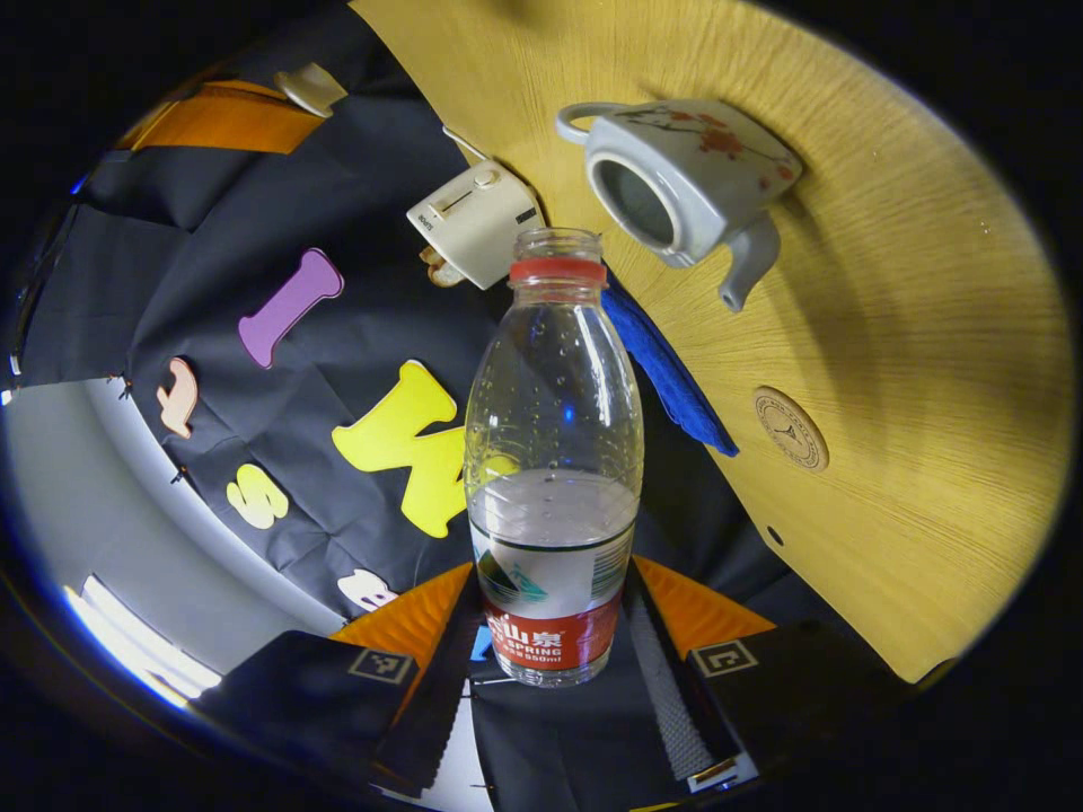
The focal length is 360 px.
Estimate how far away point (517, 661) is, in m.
0.11
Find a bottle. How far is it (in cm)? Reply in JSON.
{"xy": [554, 409], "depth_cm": 9.4}
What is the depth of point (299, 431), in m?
0.66
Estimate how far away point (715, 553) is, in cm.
68.1
